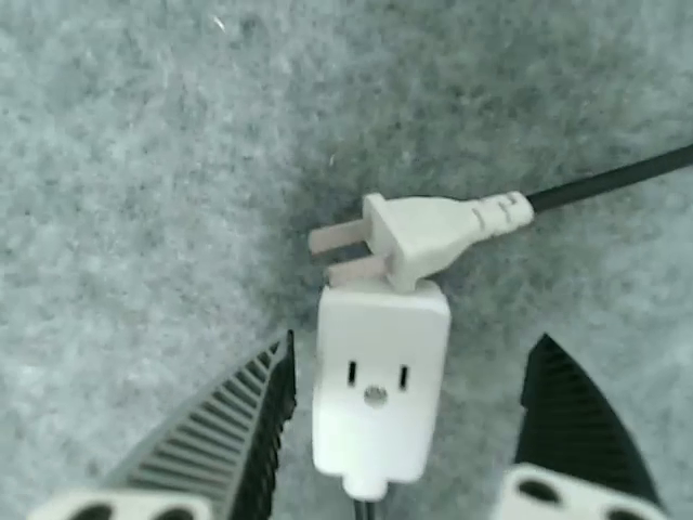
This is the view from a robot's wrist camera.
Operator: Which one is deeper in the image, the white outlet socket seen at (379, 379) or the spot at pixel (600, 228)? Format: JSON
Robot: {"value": "spot at pixel (600, 228)"}
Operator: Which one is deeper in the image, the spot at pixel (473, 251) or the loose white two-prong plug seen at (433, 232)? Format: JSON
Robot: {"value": "spot at pixel (473, 251)"}
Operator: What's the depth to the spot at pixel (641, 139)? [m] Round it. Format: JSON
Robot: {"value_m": 0.12}
